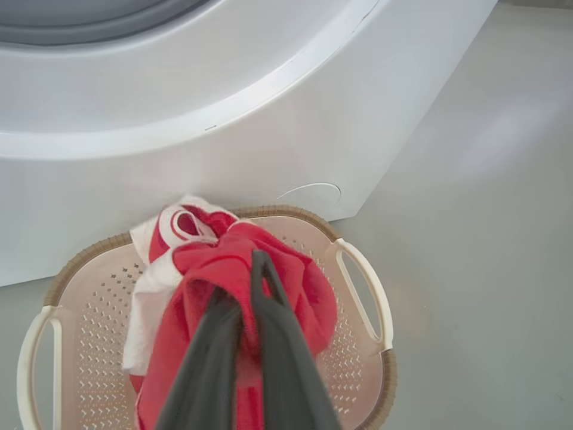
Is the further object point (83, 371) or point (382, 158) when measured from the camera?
point (382, 158)

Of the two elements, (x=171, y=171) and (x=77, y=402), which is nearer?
(x=77, y=402)

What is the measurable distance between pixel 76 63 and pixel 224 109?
11.5 cm

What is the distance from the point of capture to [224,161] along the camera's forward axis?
0.978ft

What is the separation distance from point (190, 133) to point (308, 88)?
109mm

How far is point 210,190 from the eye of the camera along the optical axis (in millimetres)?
334

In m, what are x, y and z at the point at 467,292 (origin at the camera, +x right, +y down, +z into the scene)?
(0.306, 0.132, 0.506)

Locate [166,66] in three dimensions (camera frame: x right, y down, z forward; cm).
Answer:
(-9.2, -11.5, 21.8)

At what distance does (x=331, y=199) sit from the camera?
399mm

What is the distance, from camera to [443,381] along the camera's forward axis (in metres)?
0.416

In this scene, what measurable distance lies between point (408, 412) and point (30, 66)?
0.549m

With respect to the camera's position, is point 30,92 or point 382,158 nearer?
point 30,92

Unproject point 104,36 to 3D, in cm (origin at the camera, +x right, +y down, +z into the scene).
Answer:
(-12.5, -12.4, 18.8)

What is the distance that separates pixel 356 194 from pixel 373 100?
0.515 feet

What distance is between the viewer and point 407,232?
1.786 feet

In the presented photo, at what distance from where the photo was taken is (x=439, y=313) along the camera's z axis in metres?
0.473

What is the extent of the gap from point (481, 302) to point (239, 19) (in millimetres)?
550

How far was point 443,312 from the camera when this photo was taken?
476 mm

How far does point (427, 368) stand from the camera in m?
0.421

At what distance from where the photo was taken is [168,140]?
260mm

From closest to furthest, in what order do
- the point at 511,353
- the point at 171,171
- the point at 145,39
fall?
the point at 145,39 → the point at 171,171 → the point at 511,353

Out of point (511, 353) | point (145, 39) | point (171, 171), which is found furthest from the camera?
point (511, 353)

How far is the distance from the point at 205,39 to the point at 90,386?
0.316m
